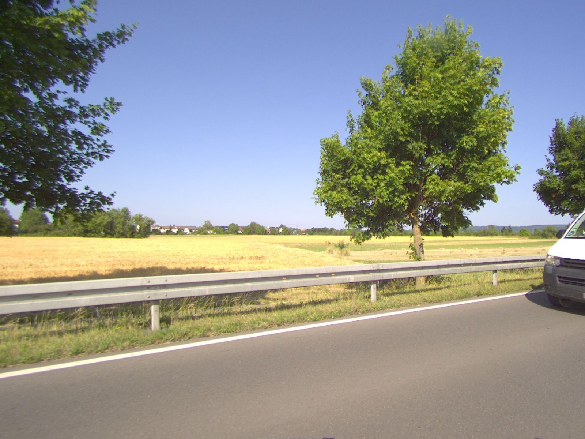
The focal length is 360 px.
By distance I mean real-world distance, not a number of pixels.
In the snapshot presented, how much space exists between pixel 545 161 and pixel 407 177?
633 inches

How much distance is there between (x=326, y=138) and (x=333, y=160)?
2.39 feet

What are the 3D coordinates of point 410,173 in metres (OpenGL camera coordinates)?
(3.59, 1.33, -10.88)

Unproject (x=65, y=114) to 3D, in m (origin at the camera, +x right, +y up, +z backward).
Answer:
(-4.37, 1.95, -7.05)

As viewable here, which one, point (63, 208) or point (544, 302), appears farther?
point (63, 208)

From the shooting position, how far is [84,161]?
336 inches

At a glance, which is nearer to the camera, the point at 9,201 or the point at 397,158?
the point at 9,201

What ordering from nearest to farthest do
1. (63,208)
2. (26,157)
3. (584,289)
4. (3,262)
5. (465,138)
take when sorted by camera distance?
1. (584,289)
2. (26,157)
3. (63,208)
4. (465,138)
5. (3,262)

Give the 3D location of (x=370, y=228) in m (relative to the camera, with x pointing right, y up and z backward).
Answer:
(2.40, -0.25, -11.03)

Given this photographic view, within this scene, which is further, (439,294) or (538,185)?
(538,185)

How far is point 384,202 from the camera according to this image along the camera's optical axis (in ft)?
33.6

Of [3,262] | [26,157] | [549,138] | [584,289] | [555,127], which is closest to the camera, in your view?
[584,289]

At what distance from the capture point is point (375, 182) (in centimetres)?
1062

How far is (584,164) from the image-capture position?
1799 cm

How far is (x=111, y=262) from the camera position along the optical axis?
18.9 metres

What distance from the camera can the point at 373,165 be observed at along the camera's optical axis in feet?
34.0

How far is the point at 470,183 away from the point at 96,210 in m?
9.59

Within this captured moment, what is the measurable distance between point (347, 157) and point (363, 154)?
0.92 metres

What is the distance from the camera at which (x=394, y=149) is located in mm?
10369

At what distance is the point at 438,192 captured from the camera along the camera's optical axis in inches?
389

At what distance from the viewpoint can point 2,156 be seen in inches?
276

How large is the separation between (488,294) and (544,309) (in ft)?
4.20

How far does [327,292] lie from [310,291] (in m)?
0.73
